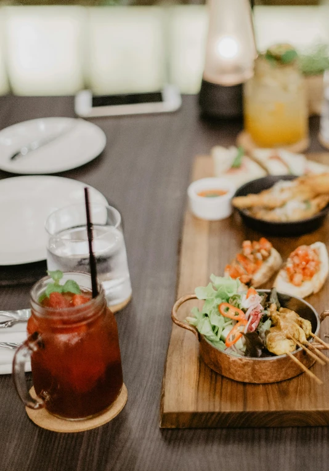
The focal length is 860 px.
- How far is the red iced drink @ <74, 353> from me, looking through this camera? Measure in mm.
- 723 millimetres
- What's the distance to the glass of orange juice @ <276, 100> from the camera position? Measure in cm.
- 120.3 centimetres
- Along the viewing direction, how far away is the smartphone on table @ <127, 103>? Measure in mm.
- 1396 millimetres
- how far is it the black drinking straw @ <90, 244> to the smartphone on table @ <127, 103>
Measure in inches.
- 28.5 inches
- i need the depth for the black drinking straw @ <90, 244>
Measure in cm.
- 70.7 centimetres
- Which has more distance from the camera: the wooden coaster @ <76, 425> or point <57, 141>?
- Point <57, 141>
